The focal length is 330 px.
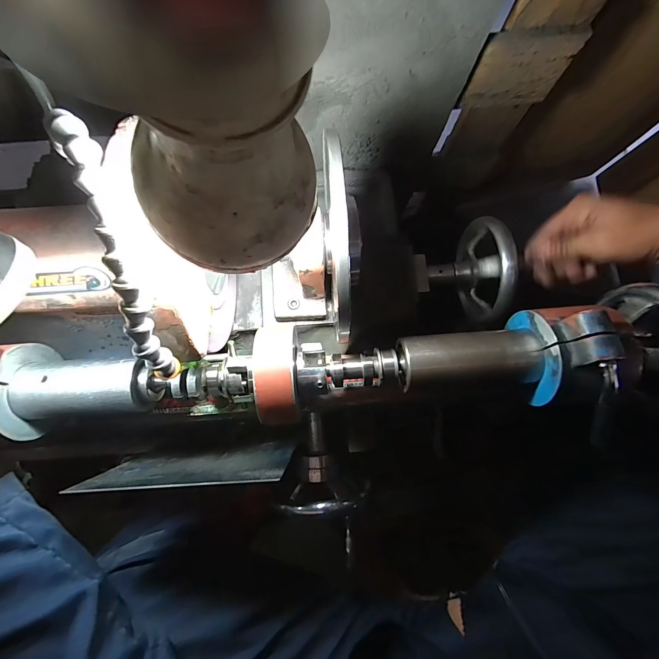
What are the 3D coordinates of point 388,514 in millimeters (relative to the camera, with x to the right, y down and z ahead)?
(129, 405, 738)

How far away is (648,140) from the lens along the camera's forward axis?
95.4cm

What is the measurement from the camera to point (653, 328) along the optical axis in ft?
1.090

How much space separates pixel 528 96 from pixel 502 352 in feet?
1.474

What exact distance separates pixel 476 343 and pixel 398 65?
35.6cm

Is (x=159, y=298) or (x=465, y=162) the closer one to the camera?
(x=159, y=298)

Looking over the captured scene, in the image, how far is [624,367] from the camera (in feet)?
0.847

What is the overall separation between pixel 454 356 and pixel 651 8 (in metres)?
0.795

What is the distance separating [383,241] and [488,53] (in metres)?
0.266

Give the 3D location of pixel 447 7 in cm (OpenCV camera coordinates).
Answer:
(12.1, -33.1, 33.6)

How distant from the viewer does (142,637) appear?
285 mm

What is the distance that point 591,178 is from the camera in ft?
3.611

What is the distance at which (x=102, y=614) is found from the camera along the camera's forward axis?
10.52 inches

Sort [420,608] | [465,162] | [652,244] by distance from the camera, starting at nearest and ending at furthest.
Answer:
[652,244]
[420,608]
[465,162]

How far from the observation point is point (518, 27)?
395 mm

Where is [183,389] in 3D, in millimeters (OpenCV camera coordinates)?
(-118, 48, 265)

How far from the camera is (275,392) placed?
24.7 cm

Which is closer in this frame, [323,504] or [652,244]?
[652,244]

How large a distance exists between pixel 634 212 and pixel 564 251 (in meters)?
0.061

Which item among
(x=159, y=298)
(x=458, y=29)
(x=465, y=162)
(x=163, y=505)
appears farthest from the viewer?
(x=465, y=162)

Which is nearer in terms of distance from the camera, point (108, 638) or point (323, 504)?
point (108, 638)

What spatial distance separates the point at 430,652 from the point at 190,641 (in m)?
0.244

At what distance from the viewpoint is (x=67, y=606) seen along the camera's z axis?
0.817 feet
